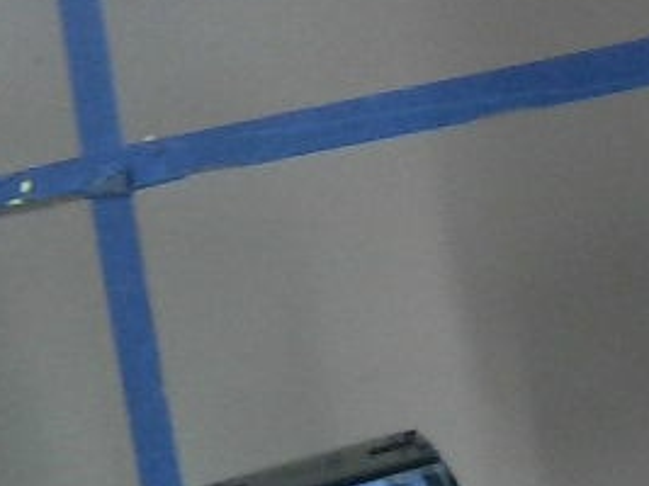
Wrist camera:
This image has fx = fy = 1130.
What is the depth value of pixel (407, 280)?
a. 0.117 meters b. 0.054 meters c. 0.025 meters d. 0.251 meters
d. 0.251 meters
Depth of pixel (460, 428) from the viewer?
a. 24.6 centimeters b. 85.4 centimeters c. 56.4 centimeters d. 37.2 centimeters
a. 24.6 centimeters
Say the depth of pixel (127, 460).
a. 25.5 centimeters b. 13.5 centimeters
a. 25.5 centimeters
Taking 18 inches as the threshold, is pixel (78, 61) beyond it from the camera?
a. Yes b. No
b. No
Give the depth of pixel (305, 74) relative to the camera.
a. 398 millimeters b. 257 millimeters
b. 257 millimeters
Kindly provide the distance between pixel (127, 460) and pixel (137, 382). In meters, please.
0.018 meters
